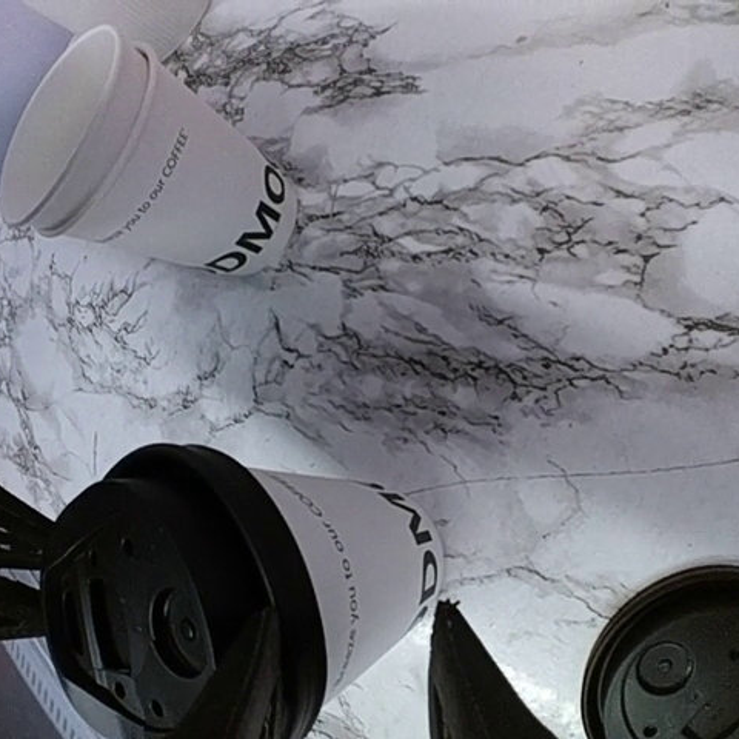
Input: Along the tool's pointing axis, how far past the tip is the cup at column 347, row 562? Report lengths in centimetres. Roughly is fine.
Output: Approximately 2 centimetres.
